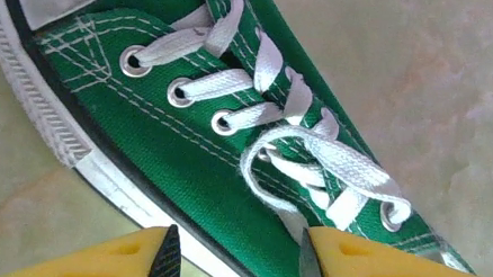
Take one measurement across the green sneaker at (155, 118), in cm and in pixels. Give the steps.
Physical size ≈ 8.7 cm
Edge pixels: (79, 173), (286, 25)
Apparent size = √((286 − 79)² + (173 − 25)²) = 254 px
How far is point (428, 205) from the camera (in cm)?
22.5
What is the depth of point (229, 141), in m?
0.142
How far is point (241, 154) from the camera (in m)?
0.143
